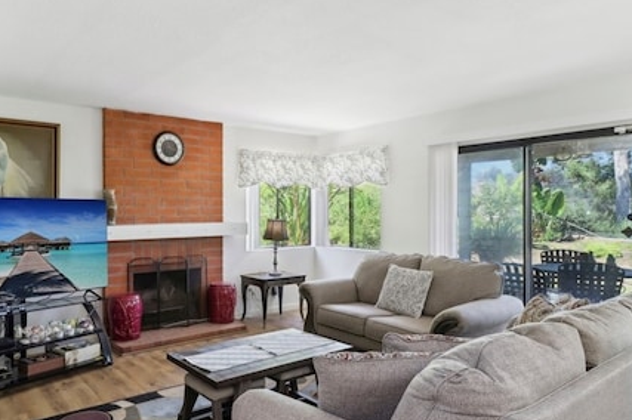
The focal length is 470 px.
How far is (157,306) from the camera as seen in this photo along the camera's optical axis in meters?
4.69

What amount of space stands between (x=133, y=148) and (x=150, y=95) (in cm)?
83

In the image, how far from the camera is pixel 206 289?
16.7 ft

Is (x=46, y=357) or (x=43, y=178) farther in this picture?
(x=43, y=178)

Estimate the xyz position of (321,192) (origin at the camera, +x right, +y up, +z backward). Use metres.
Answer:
(0.05, 0.23, -6.40)

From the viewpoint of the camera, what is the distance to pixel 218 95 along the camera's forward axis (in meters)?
4.01

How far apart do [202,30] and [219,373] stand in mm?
1897

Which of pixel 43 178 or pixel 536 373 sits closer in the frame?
pixel 536 373

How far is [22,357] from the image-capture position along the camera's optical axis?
10.9ft

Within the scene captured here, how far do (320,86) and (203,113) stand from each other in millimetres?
1452

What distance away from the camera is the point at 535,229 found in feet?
14.5

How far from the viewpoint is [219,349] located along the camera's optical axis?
9.28 feet

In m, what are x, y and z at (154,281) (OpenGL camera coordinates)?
(-1.70, -0.76, -4.71)

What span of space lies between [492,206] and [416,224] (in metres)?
0.78

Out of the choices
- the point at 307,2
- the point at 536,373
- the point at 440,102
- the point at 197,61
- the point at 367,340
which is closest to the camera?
the point at 536,373

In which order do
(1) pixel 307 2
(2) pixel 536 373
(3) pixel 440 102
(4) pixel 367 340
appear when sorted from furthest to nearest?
(3) pixel 440 102 → (4) pixel 367 340 → (1) pixel 307 2 → (2) pixel 536 373

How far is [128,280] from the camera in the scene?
14.8 ft

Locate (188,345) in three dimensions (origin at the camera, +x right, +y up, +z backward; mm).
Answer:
(-1240, -1316, -4362)

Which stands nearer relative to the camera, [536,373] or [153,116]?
[536,373]

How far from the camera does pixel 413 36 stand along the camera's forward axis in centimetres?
285

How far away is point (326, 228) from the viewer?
6343 millimetres

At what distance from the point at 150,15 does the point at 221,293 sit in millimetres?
3241

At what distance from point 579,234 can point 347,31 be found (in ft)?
8.97
